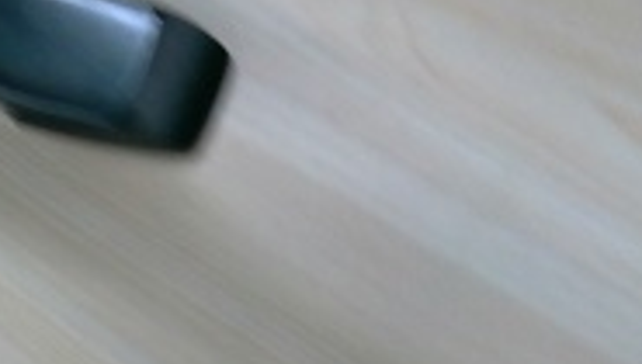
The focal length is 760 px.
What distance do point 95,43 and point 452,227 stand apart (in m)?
0.12

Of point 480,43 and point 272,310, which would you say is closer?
point 272,310

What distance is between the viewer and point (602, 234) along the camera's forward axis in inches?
9.11

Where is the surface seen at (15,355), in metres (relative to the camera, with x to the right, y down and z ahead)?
(-0.090, 0.051, 0.213)

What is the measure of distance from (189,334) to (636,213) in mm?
137

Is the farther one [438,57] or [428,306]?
[438,57]

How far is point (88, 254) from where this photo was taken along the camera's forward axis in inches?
8.83

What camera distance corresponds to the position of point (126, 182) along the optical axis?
0.23 meters

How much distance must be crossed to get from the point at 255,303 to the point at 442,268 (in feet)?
0.18

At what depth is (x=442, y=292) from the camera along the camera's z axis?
22.4 centimetres

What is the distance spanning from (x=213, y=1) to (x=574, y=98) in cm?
12.2

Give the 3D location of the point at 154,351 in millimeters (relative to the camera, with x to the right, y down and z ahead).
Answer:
(-49, 49, 214)

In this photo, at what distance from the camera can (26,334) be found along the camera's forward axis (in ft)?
0.70

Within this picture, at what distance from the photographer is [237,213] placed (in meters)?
0.23

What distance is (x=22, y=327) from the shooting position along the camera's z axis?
216 millimetres

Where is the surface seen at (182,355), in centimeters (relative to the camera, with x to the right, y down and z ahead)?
(-4.0, 5.0, 21.4)

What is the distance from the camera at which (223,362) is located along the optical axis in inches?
8.43

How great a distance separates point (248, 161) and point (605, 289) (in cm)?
11.1

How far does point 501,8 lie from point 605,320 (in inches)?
4.15

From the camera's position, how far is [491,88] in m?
0.25
